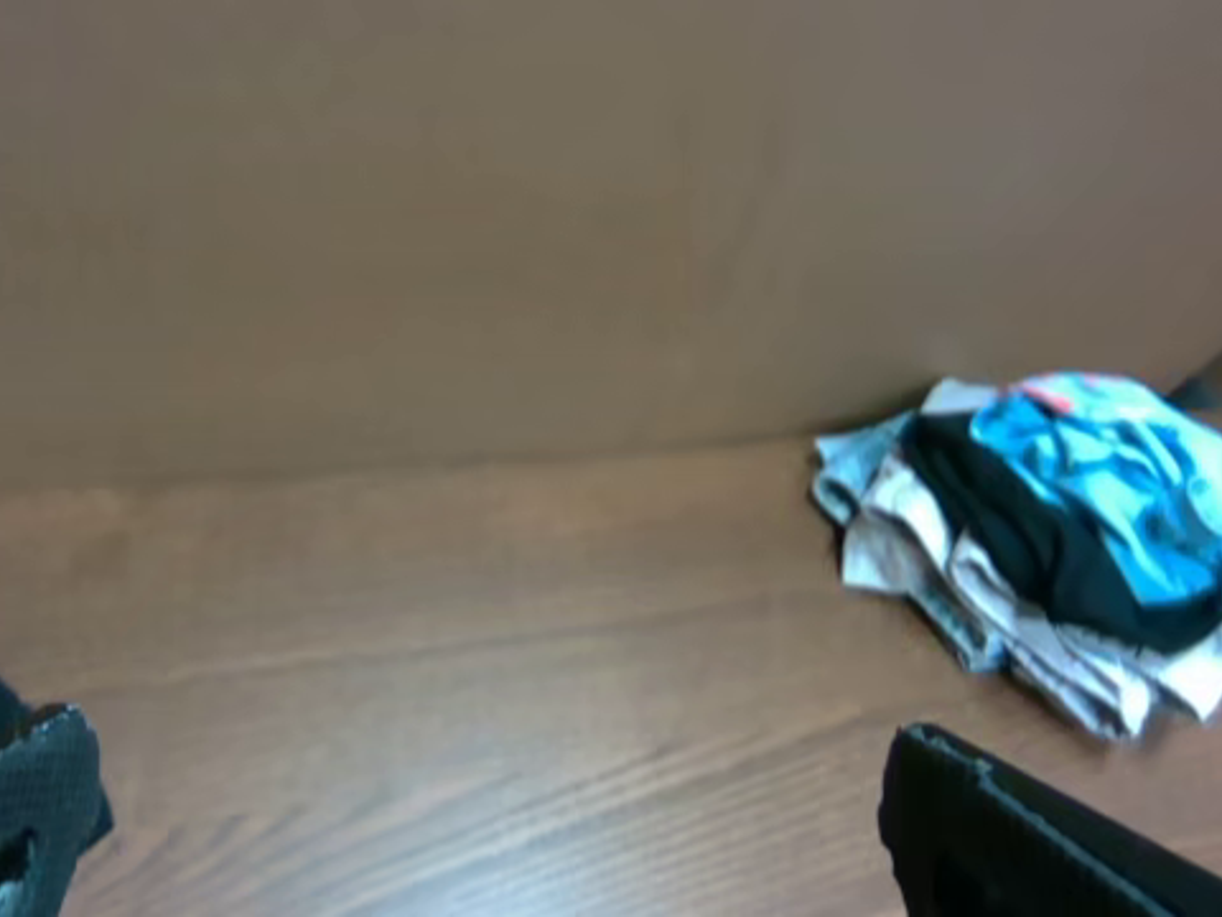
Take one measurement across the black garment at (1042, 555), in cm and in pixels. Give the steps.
Real size ≈ 6.5 cm
Opposite edges: (1017, 591), (1073, 512)
Size in pixels = √((1073 − 1017)² + (591 − 512)²) = 97 px
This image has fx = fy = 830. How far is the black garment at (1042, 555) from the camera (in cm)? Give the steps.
Depth = focal length × real size ÷ size in pixels = 830 × 6.5 ÷ 97 = 55.6 cm
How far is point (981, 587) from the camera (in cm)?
57.5
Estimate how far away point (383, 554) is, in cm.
59.7
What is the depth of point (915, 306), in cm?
64.4
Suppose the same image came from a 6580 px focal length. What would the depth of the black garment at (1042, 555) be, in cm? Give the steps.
Depth = focal length × real size ÷ size in pixels = 6580 × 6.5 ÷ 97 = 440.9 cm
